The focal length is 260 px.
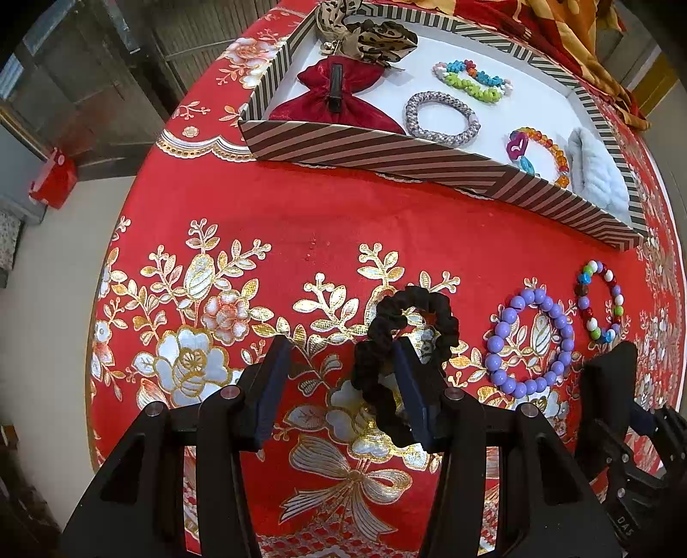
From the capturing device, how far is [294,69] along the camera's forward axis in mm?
159

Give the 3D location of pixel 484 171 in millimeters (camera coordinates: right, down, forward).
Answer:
(77, -59, 118)

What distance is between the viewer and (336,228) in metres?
0.14

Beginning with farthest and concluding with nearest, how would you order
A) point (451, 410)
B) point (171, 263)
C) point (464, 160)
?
1. point (171, 263)
2. point (464, 160)
3. point (451, 410)

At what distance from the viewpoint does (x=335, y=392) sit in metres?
0.12

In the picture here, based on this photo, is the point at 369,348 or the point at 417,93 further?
the point at 417,93

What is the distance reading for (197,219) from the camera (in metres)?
0.14

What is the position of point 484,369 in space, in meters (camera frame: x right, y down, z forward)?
(0.078, 0.048, 0.123)

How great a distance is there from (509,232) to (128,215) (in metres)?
0.25

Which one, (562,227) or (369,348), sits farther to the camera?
(562,227)

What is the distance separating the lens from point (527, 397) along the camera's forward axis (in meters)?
0.12

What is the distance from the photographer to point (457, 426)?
0.06 metres

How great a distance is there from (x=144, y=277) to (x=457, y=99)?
0.865ft

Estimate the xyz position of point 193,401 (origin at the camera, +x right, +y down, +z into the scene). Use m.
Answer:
(-0.081, 0.067, 0.120)

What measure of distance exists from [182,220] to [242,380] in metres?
0.11

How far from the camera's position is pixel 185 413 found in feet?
0.23

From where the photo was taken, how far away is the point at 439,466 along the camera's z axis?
11.2 centimetres

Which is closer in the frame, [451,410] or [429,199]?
[451,410]

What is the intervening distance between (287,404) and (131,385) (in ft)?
0.35

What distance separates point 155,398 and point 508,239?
0.24 meters

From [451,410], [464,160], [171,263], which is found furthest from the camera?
[171,263]

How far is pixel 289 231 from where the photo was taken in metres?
0.14

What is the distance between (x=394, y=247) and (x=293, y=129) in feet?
0.27
